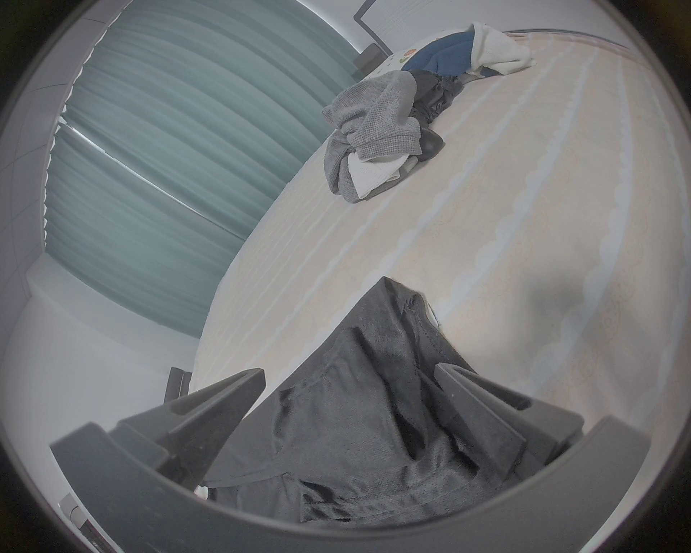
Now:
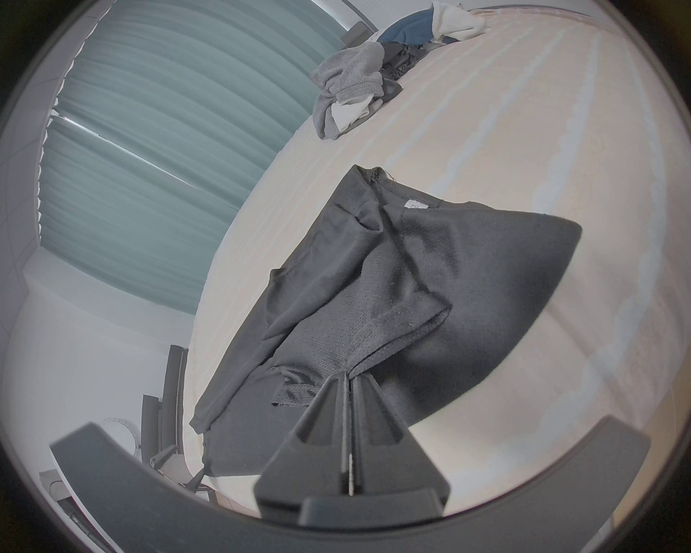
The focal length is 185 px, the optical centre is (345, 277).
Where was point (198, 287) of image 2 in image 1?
[201, 311]
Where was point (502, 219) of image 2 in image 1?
moved
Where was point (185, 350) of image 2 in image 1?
[186, 373]
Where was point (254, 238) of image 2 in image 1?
[255, 304]
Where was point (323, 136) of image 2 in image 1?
[336, 191]
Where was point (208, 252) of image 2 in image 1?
[212, 278]
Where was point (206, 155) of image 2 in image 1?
[212, 181]
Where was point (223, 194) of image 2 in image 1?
[229, 222]
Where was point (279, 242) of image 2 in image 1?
[283, 344]
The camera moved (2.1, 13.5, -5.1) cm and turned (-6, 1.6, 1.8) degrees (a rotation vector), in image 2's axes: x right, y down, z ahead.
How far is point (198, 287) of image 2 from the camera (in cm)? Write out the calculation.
In image 1: (201, 311)
Lens distortion: too large to triangulate
Depth by eye ≈ 178.2 cm
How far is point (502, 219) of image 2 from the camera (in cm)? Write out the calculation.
In image 1: it moved, so can't triangulate
Depth by eye ≈ 7.9 cm
